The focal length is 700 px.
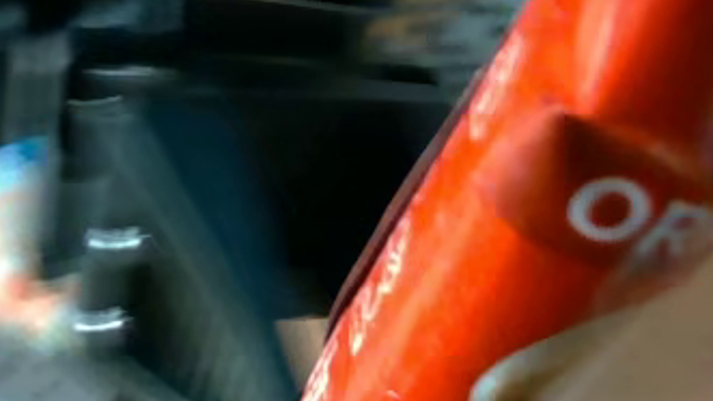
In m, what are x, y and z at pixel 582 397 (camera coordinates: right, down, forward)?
(0.125, 0.109, 0.388)

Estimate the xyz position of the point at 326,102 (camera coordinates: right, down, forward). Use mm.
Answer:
(-6, -21, 146)

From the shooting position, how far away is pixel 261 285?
0.13 metres

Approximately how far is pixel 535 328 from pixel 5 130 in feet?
0.64

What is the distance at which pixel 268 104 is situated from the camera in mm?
139

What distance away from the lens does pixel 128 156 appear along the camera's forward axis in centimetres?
12.4

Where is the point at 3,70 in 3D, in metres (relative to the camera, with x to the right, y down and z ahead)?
(-0.102, -0.038, 0.199)

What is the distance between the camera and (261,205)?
14.2cm

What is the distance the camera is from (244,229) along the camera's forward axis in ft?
0.42

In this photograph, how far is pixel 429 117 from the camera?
161 millimetres

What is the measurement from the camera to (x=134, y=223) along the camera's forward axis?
12.7 cm

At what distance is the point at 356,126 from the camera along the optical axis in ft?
0.50

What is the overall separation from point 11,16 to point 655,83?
0.635 ft

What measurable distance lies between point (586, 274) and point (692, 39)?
2.0 centimetres

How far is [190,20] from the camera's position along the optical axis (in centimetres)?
16.5
